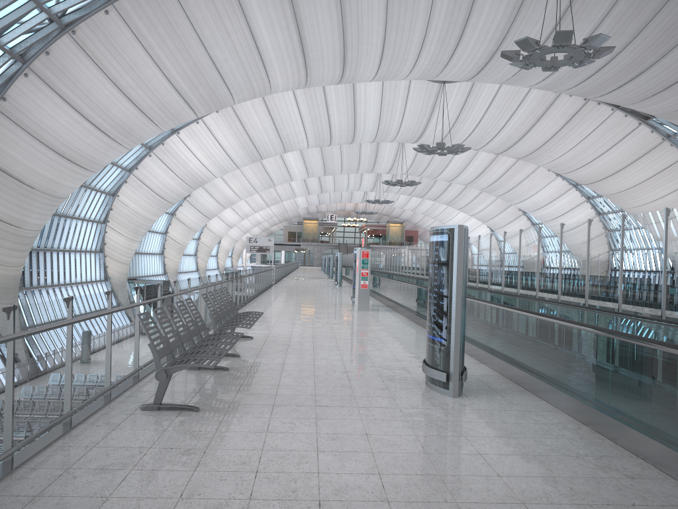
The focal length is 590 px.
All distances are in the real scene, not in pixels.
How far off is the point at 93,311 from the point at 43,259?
1329 inches

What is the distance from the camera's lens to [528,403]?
6.21 m

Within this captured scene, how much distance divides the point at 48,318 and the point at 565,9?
89.5 feet

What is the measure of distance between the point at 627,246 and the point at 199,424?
19.7ft

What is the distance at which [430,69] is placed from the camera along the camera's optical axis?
3173 centimetres

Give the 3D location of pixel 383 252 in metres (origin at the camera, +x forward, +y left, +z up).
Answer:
(33.87, -2.58, 0.10)

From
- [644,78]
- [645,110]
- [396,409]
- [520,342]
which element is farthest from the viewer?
[645,110]

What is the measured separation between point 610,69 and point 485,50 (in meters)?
6.60

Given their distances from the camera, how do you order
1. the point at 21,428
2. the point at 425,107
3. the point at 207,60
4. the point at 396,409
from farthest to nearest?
the point at 425,107 → the point at 207,60 → the point at 396,409 → the point at 21,428

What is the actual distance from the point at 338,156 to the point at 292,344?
54323mm

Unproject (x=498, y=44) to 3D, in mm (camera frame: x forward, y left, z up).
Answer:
(28545, -7741, 10187)

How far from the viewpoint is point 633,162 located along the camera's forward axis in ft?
150

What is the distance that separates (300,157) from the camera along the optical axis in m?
62.2

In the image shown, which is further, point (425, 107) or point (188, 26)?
point (425, 107)

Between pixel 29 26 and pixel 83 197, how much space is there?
61.9 feet

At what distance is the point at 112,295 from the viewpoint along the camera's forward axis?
5.99m

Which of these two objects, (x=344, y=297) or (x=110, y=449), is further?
(x=344, y=297)

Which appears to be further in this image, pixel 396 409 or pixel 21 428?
pixel 396 409

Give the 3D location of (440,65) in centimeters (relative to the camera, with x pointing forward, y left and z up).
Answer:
(3106, -538, 997)

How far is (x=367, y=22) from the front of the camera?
2649 centimetres

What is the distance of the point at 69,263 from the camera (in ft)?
129

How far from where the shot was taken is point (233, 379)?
273 inches

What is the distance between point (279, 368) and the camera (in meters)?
7.70
